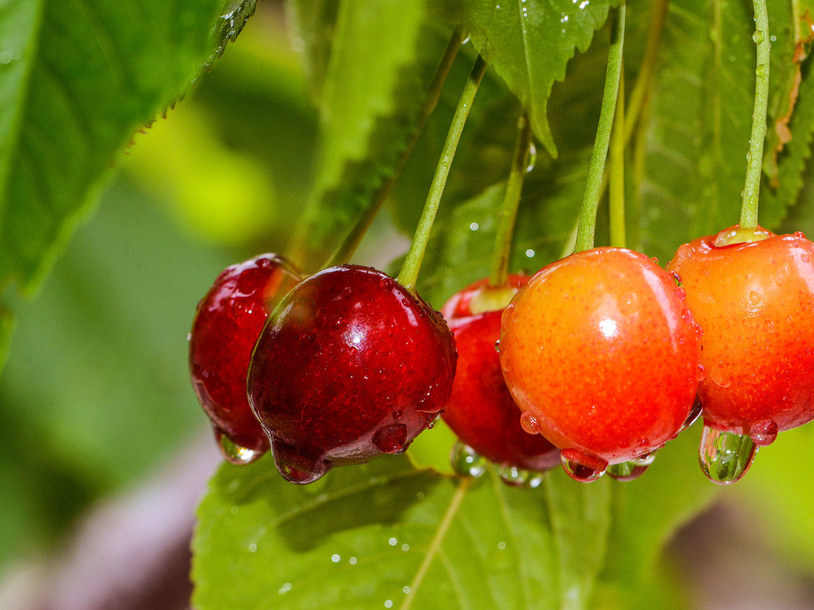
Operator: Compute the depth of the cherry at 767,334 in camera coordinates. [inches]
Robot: 5.6 in.
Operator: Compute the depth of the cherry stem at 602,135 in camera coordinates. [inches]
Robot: 5.6 in.
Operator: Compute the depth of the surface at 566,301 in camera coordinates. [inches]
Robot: 5.5 in.
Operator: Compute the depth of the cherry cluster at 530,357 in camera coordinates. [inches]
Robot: 5.6 in.
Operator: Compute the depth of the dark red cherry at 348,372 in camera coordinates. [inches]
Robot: 5.5 in.
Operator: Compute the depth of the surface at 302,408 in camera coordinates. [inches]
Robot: 5.5 in.
